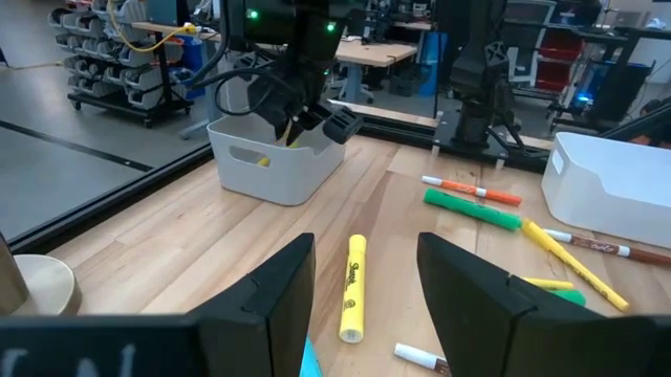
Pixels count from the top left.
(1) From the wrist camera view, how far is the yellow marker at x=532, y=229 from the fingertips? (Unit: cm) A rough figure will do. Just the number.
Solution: 37
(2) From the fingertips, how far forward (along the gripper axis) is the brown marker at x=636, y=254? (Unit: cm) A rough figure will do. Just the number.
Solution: 24
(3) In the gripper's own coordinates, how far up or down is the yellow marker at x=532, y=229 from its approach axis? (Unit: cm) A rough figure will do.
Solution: down 13
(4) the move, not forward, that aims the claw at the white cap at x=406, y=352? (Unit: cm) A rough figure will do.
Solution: right 4, then down 15
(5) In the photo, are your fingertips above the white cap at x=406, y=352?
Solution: yes
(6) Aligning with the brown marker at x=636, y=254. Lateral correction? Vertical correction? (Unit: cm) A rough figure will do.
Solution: right 33, then down 14
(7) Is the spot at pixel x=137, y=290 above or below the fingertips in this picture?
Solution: below
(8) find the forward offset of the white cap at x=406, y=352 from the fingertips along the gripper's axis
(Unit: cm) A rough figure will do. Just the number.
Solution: 10
